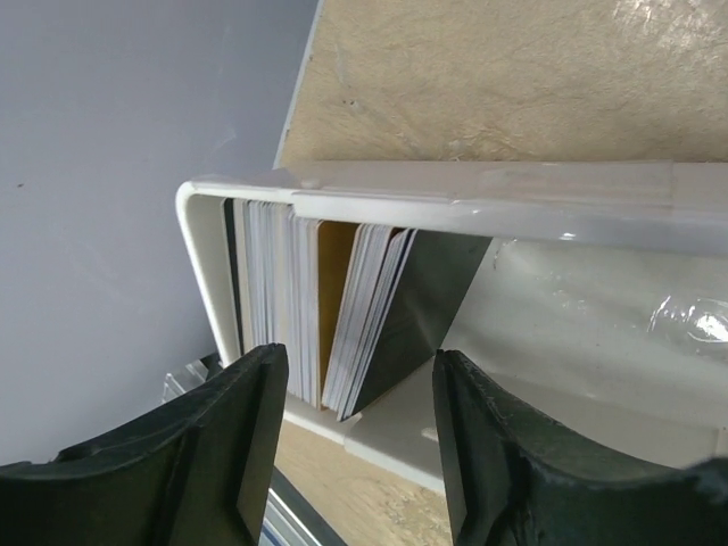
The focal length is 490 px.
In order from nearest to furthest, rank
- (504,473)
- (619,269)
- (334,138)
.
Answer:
1. (504,473)
2. (619,269)
3. (334,138)

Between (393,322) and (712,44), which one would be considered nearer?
(712,44)

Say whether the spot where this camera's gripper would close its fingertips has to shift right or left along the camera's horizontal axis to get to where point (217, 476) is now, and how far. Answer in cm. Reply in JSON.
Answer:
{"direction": "left", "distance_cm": 2.5}

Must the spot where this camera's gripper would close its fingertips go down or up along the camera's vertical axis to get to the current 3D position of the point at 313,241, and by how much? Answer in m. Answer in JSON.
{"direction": "up", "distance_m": 0.035}

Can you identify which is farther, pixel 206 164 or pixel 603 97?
pixel 206 164

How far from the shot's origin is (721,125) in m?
0.122

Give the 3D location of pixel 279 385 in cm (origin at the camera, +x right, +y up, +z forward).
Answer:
(-2.3, -3.1, 13.7)

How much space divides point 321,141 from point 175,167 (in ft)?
0.299

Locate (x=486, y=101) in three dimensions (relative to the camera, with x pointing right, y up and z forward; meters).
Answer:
(0.040, 0.056, 0.160)

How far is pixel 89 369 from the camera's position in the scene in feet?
1.083

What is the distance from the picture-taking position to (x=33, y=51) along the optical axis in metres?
0.176

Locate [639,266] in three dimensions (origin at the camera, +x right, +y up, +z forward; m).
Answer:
(0.085, 0.002, 0.146)

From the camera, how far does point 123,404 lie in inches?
15.72

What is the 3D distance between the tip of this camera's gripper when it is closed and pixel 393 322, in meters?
0.017

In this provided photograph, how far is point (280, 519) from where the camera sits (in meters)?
0.395

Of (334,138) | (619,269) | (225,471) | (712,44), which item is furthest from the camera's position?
(334,138)

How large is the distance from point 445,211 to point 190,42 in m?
0.161

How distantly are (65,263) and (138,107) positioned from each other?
0.093 meters

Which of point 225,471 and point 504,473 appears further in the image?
point 225,471

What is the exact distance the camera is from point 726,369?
5.54 inches

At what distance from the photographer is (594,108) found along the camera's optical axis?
0.140 metres

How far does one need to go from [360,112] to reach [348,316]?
86 millimetres

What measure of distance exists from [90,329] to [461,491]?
0.275 m

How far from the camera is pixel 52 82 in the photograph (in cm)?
18.7

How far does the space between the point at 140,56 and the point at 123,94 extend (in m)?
0.018

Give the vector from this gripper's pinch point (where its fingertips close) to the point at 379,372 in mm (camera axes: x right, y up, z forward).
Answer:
(7, -9, 22)

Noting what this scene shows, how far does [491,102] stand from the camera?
0.521ft
